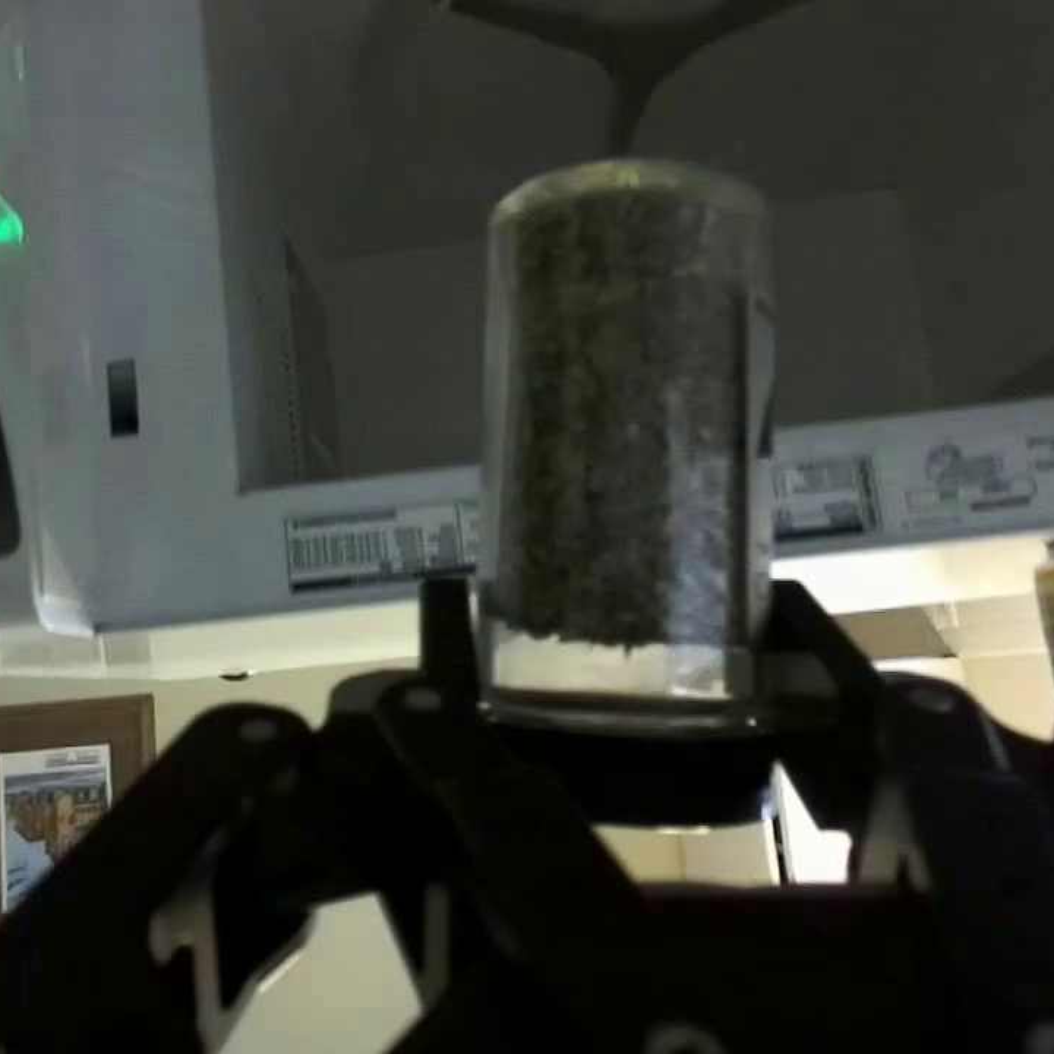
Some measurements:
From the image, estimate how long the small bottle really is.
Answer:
82 millimeters
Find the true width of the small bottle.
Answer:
42 millimeters
